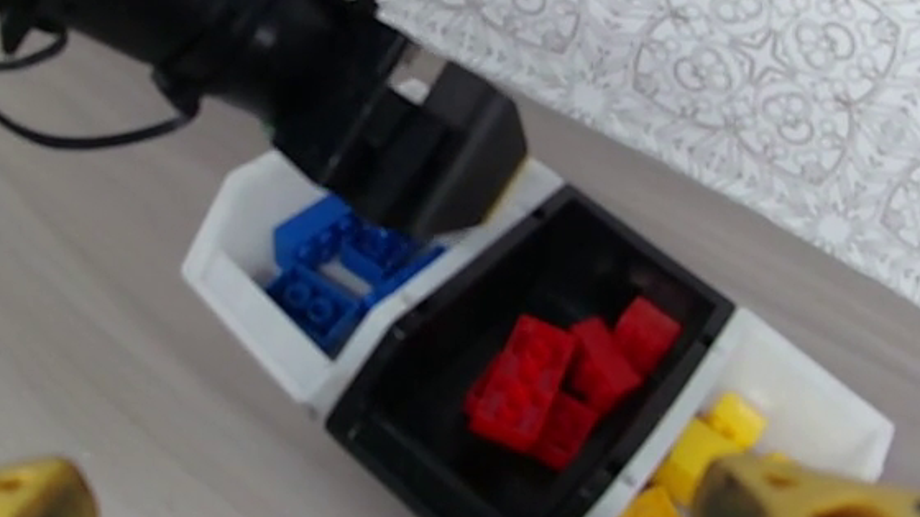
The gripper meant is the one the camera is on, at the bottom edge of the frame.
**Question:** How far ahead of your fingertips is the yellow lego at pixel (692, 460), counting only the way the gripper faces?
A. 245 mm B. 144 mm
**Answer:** B.

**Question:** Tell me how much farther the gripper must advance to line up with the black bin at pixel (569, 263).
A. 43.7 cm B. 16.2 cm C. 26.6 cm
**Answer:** C.

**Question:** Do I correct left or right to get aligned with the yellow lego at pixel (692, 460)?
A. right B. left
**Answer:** A.

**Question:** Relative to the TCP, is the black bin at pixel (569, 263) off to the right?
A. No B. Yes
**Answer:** B.

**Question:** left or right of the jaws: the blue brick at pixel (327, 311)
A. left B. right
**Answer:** A.

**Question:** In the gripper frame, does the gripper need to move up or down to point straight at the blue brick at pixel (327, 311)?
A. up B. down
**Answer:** B.

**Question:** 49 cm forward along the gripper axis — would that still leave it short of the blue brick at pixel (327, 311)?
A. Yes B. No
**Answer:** B.

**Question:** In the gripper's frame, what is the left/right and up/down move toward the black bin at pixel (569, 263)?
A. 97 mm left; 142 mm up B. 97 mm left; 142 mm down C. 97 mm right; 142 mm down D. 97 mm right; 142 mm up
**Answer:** C.

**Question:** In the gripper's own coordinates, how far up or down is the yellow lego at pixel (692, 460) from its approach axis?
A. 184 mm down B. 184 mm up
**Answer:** A.

